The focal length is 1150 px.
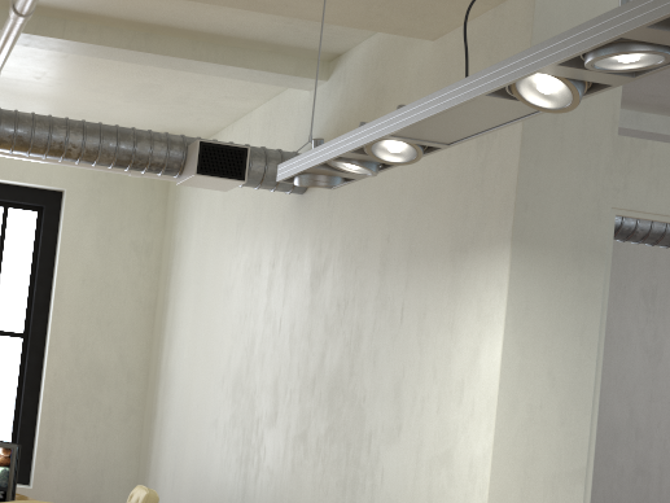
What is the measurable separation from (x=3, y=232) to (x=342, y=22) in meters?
6.37

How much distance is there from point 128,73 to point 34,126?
5.08 ft

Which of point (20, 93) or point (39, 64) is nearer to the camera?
point (39, 64)

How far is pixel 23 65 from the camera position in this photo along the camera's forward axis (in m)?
9.56

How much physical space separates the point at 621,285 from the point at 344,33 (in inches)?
241

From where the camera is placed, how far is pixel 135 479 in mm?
12508

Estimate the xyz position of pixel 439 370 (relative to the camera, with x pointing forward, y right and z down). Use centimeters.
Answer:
(695, 57, 68)

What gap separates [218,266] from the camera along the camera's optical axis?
431 inches

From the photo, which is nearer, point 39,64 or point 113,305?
point 39,64

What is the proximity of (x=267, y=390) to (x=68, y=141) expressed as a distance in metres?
2.56

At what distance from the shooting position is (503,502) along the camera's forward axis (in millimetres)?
6344

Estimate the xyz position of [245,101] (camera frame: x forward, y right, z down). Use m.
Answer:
(10.40, -0.78, -1.32)

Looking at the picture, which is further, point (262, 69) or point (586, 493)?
point (262, 69)

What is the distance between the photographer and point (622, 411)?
1319 centimetres

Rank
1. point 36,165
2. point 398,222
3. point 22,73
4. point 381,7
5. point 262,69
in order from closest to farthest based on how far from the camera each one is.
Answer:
point 381,7, point 398,222, point 262,69, point 22,73, point 36,165

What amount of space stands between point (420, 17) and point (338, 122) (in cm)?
171

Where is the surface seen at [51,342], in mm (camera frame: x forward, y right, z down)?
(12262, -3012, 975)

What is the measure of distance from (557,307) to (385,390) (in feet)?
4.48

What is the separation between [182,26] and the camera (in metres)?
8.45

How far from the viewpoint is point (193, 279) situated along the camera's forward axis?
11.6 meters

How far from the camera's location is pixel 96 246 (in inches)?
495

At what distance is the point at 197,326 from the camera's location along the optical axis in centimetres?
1127

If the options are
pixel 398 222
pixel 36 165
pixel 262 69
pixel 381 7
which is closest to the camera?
pixel 381 7
